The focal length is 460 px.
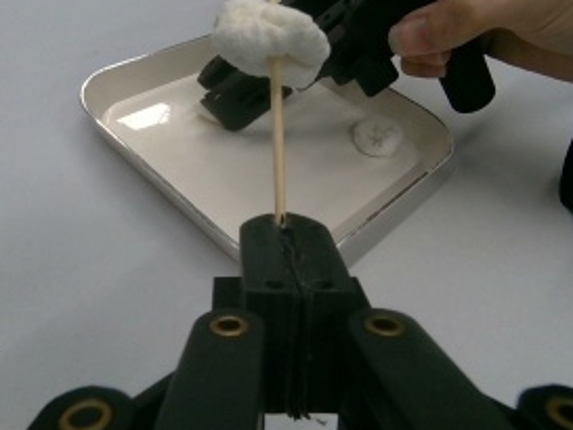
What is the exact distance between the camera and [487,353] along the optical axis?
18.0cm

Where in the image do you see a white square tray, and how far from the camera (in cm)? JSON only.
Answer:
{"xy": [105, 82], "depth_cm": 22.3}

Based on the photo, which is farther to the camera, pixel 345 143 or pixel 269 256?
pixel 345 143

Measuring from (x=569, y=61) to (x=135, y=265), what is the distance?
0.214m

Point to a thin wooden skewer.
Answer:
(276,133)

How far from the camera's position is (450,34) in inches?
7.48

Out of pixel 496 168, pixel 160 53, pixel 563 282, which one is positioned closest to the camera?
pixel 563 282

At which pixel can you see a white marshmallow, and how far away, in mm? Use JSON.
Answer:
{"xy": [271, 38], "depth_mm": 130}

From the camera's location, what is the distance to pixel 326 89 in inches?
11.20

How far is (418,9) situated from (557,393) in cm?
17.1

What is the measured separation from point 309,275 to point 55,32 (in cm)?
27.1

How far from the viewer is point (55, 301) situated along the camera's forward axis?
0.499 ft

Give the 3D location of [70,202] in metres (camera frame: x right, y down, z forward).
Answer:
(-0.092, -0.005, 0.184)

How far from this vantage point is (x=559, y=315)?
202 millimetres

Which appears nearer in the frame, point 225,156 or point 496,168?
point 225,156

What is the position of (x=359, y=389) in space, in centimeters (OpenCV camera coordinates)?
(1.1, 2.6, 7.0)

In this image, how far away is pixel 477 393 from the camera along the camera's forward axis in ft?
0.194

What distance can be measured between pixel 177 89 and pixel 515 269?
19.3 cm

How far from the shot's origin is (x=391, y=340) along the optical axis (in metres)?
0.069

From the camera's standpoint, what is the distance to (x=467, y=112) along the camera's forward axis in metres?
0.261
